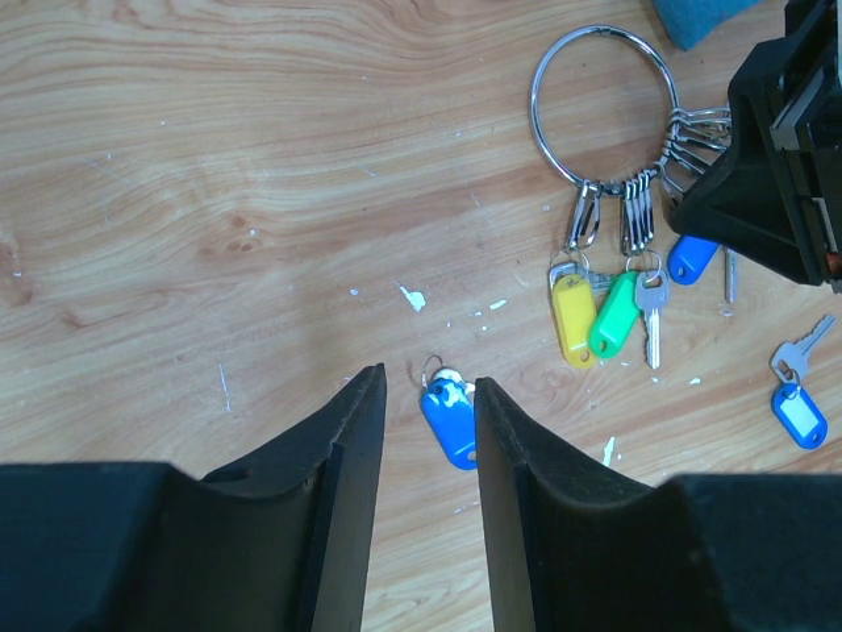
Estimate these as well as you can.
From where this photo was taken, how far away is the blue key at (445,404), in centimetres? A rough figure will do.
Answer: Approximately 25 cm.
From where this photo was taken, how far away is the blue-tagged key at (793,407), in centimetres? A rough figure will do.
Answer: Approximately 30 cm.
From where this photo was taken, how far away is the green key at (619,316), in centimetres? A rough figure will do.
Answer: Approximately 26 cm.
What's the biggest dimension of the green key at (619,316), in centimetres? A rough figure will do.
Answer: Roughly 4 cm.
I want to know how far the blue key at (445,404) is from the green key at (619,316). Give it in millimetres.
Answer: I'd say 101 mm.
